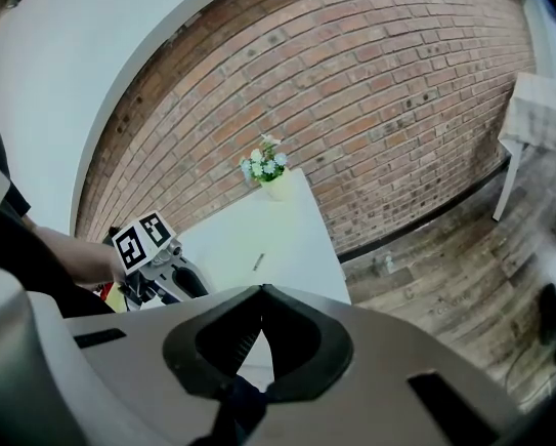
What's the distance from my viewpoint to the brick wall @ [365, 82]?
401 millimetres

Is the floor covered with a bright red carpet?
No, the floor has a wood-plank look in grey-brown tones.

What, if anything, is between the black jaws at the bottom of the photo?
The black jaws don't appear to be holding anything.

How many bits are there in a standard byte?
A standard byte has eight bits.

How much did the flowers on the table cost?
The photo can't tell us what the flowers cost.

